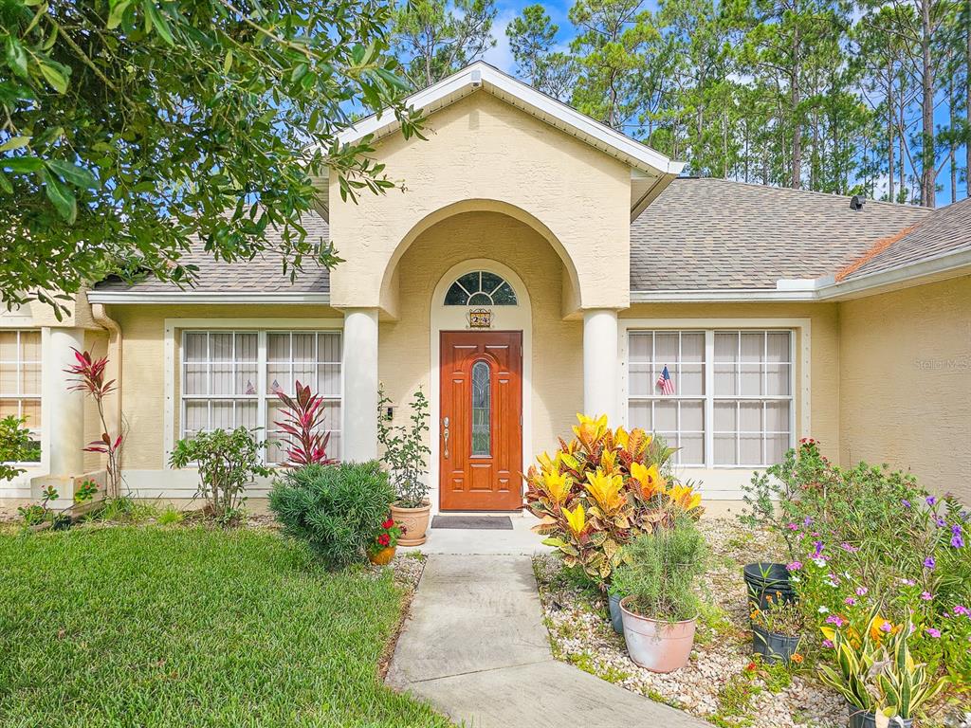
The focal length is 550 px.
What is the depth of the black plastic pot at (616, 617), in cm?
439.5
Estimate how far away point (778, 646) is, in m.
3.879
